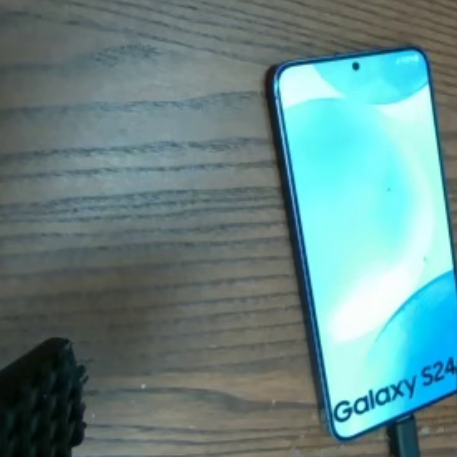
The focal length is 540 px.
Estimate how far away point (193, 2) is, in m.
0.205
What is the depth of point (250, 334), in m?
0.217
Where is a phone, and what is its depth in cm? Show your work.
Position in the image: (351, 102)
Endpoints: (347, 56), (392, 419)
Span in pixels = √((392 − 347)² + (419 − 56)²) = 366 px
True span ≈ 15.8 cm
Distance = focal length × true span ÷ span in pixels = 540 × 15.8 ÷ 366 = 23.3 cm
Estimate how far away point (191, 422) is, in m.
0.208
